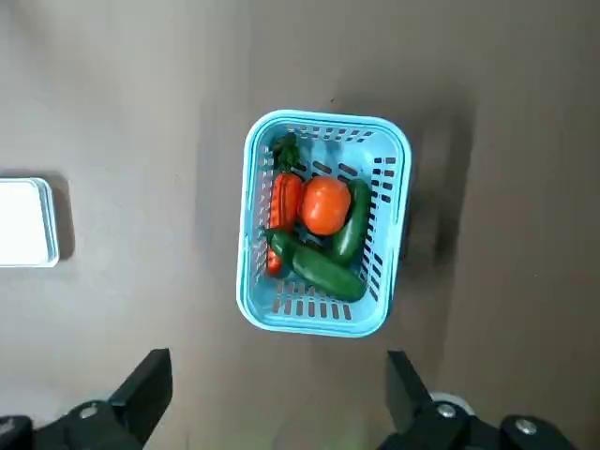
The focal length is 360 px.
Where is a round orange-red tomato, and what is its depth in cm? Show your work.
Pixel: (324, 204)
Edges: (318, 235), (333, 177)
Apparent size = √((333 - 318)² + (235 - 177)²) = 60 px
True size ≈ 8.8 cm
Distance from the camera = focal length × true size / apparent size = 360 × 8.8 / 60 = 52.8 cm
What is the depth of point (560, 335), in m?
0.624
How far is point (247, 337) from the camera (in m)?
0.636
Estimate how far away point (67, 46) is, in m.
0.561
